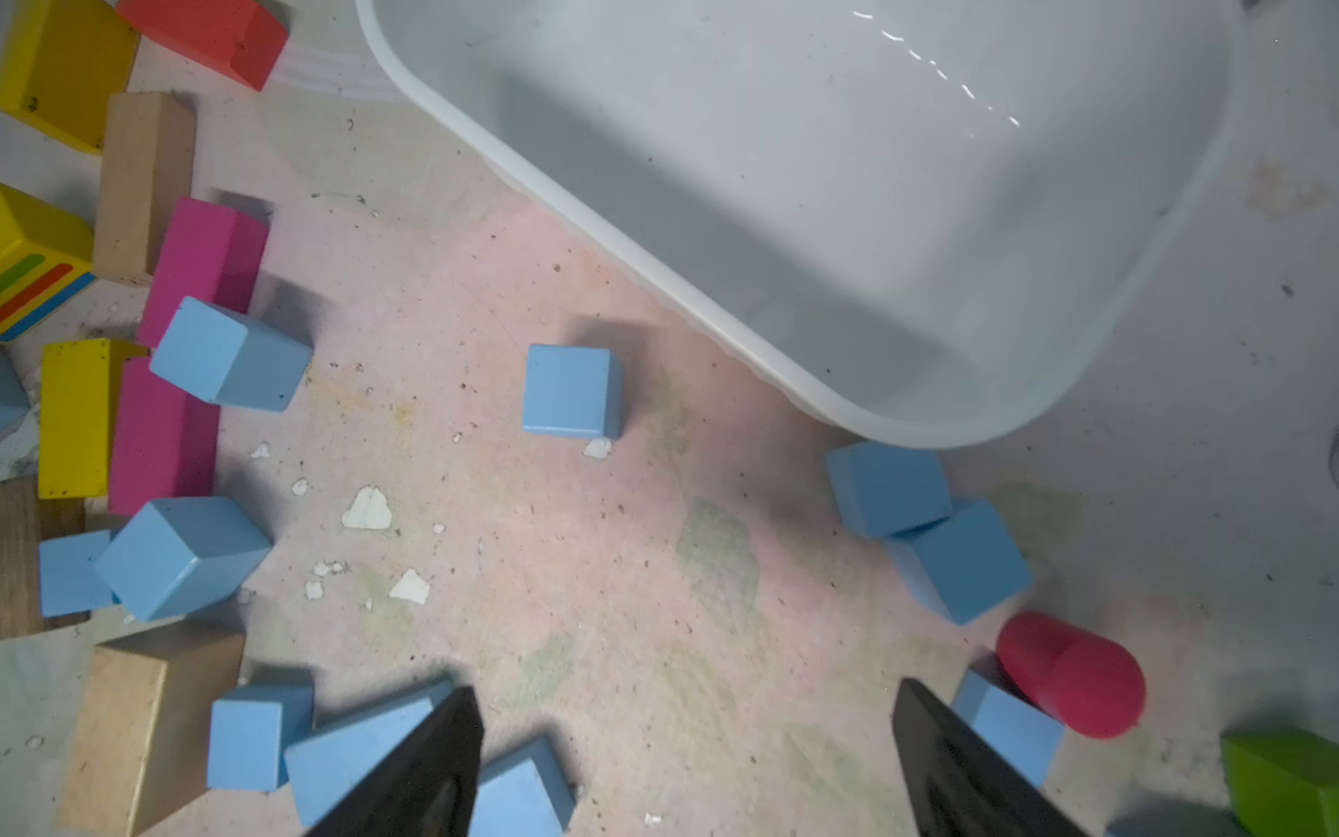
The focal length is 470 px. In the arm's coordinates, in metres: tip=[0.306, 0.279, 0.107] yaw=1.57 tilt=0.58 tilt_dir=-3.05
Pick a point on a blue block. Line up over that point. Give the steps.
Blue block: pixel (574, 376)
Spot straight below the gripper: (693, 600)
Error right in the image ≈ -0.042 m
Error up in the image ≈ 0.077 m
Image right, in the arm's axes = (cos(yaw), sin(yaw)) = (cos(1.57), sin(1.57)) = (0.001, 1.000)
Image up, in the arm's axes = (-sin(yaw), cos(yaw)) = (-1.000, 0.001)
Move = error right · image right + error up · image up = -0.042 · (0.001, 1.000) + 0.077 · (-1.000, 0.001) = (-0.077, -0.042) m
Goal = tip + move = (0.306, 0.279) + (-0.077, -0.042) = (0.229, 0.237) m
Distance to move = √((-0.077)² + (-0.042)²) = 0.088 m
Lined up before the move (within 0.02 m)? 0.088 ≥ 0.02, so no
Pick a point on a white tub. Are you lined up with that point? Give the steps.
White tub: pixel (899, 187)
Spot straight below the gripper: (693, 600)
Error right in the image ≈ 0.084 m
Error up in the image ≈ 0.157 m
Image right, in the arm's axes = (cos(yaw), sin(yaw)) = (cos(1.57), sin(1.57)) = (0.001, 1.000)
Image up, in the arm's axes = (-sin(yaw), cos(yaw)) = (-1.000, 0.001)
Move = error right · image right + error up · image up = 0.084 · (0.001, 1.000) + 0.157 · (-1.000, 0.001) = (-0.157, 0.084) m
Goal = tip + move = (0.306, 0.279) + (-0.157, 0.084) = (0.149, 0.363) m
Distance to move = √((-0.157)² + 0.084²) = 0.178 m
Lined up (within 0.02 m)? 0.178 ≥ 0.02, so no
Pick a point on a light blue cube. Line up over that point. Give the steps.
Light blue cube: pixel (239, 364)
Spot straight below the gripper: (693, 600)
Error right in the image ≈ -0.171 m
Error up in the image ≈ 0.082 m
Image right, in the arm's axes = (cos(yaw), sin(yaw)) = (cos(1.57), sin(1.57)) = (0.001, 1.000)
Image up, in the arm's axes = (-sin(yaw), cos(yaw)) = (-1.000, 0.001)
Move = error right · image right + error up · image up = -0.171 · (0.001, 1.000) + 0.082 · (-1.000, 0.001) = (-0.082, -0.171) m
Goal = tip + move = (0.306, 0.279) + (-0.082, -0.171) = (0.224, 0.108) m
Distance to move = √((-0.082)² + (-0.171)²) = 0.190 m
Lined up before the move (within 0.02 m)? 0.190 ≥ 0.02, so no
